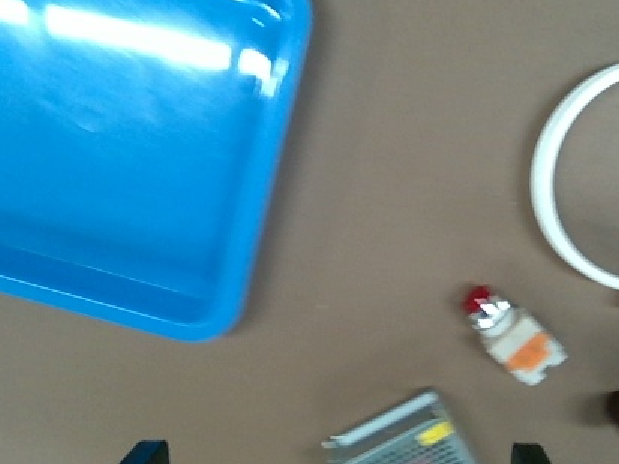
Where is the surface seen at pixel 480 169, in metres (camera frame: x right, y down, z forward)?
(0.123, -0.045, 0.410)

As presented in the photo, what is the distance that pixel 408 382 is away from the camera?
0.45 metres

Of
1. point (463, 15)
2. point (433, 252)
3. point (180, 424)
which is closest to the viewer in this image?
point (463, 15)

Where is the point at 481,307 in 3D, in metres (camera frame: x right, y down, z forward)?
(0.123, 0.054, 0.403)

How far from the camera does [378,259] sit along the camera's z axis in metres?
0.43

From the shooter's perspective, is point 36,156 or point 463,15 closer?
point 463,15

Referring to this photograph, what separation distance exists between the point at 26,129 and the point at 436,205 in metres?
0.30

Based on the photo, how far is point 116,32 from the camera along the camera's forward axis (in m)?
0.42

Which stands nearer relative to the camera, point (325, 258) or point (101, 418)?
point (325, 258)

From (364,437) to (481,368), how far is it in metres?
0.10

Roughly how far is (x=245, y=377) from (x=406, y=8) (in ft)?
0.98

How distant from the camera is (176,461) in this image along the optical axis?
0.48 metres

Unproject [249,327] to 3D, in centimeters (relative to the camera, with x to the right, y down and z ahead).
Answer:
(-4.5, 7.3, 45.0)

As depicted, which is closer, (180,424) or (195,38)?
(195,38)

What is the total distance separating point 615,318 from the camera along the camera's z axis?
41.9 cm

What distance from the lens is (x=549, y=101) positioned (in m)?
0.40

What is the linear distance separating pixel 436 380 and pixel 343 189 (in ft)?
0.55

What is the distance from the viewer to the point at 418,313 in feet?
1.43

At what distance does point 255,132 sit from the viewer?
417 mm

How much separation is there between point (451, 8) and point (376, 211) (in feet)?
0.49

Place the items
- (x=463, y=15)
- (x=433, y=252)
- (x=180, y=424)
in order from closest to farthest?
(x=463, y=15), (x=433, y=252), (x=180, y=424)

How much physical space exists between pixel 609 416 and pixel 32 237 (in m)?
0.46

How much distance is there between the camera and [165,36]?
0.41 m
